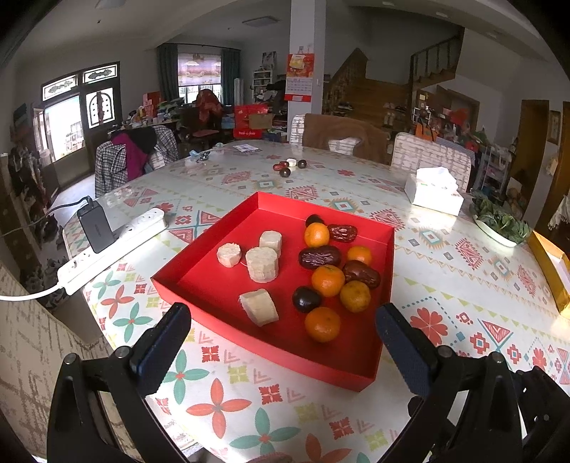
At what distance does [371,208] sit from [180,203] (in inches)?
15.17

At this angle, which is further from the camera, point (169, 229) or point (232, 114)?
point (232, 114)

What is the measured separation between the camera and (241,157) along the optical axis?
2.191 ft

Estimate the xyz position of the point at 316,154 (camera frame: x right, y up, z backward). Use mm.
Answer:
(114, 305, -729)

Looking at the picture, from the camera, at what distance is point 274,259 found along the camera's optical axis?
23.3cm

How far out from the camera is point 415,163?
2.638 feet

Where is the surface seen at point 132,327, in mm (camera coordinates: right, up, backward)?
(-164, -95, -183)

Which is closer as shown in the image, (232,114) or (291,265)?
(291,265)

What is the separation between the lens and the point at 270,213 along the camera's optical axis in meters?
0.36

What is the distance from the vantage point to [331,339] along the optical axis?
0.17 meters

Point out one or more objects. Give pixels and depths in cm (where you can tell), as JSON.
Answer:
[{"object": "yellow box", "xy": [550, 271]}, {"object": "white tissue box", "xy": [435, 192], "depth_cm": 39.9}, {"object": "red tray", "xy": [214, 285], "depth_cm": 23.8}, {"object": "white power strip", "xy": [114, 246], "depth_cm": 25.3}]

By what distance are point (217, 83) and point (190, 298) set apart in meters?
6.84

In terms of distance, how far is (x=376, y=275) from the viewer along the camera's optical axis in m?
0.23

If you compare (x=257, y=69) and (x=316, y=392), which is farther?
(x=257, y=69)

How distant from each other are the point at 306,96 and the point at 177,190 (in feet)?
7.85

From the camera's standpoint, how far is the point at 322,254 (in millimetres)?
251

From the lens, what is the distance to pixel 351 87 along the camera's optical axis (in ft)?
10.60

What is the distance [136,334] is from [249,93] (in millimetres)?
7242
